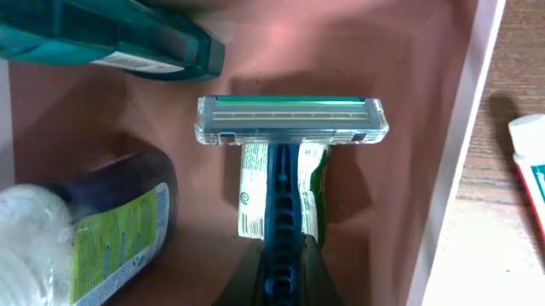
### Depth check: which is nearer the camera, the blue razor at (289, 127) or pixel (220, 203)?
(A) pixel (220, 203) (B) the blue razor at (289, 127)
(B) the blue razor at (289, 127)

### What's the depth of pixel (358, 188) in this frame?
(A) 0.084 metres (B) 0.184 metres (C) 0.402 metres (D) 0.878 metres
(B) 0.184 metres

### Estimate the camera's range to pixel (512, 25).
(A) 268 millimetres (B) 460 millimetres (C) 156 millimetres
(C) 156 millimetres

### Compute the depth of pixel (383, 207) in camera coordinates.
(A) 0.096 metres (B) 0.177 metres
(B) 0.177 metres

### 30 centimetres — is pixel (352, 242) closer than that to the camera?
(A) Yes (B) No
(A) Yes

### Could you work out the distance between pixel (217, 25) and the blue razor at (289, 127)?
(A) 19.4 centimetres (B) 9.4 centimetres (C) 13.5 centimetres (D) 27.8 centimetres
(C) 13.5 centimetres

